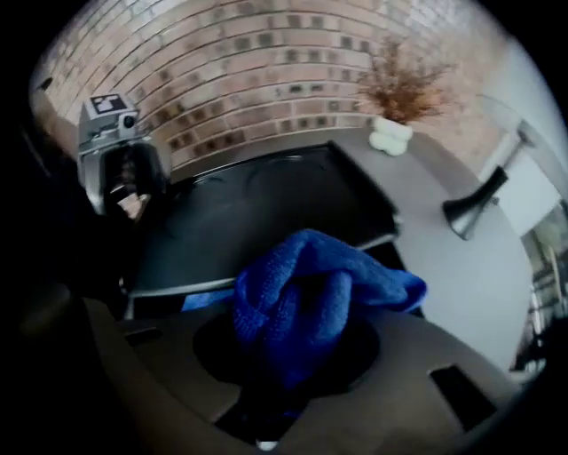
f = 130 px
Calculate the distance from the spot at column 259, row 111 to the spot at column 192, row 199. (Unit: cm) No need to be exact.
44 cm
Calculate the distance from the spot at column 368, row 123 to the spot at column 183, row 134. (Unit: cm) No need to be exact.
77 cm
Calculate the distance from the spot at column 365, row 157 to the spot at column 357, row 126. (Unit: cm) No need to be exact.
36 cm
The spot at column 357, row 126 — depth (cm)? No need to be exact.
47 cm
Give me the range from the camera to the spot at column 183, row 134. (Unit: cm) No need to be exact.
37 cm
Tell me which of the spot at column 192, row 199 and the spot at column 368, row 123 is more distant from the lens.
the spot at column 368, row 123
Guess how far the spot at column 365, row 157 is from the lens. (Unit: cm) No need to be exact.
27 cm
